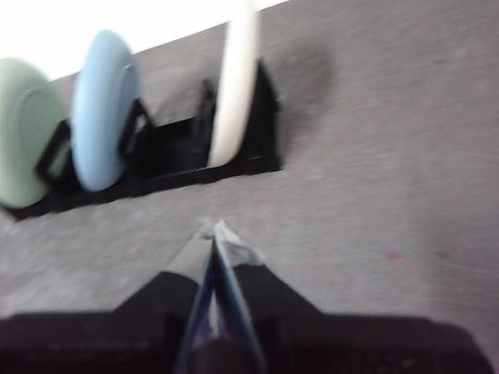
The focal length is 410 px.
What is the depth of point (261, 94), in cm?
45.4
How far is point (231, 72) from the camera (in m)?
0.358
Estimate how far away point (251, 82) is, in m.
0.383
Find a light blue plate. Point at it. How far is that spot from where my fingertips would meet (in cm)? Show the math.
Where the fingertips would meet: pixel (214, 233), depth ~ 13.4 cm
Light blue plate: pixel (107, 90), depth ~ 42.9 cm
Ahead = object depth - fingertip depth = 42.9 - 13.4 = 29.5 cm
Right of the fingertips ~ -11.1 cm
Down from the fingertips ~ -9.2 cm
Distance = sqrt(ahead**2 + right**2 + down**2) = sqrt(29.5**2 + (-11.1)**2 + (-9.2)**2) = 32.8 cm
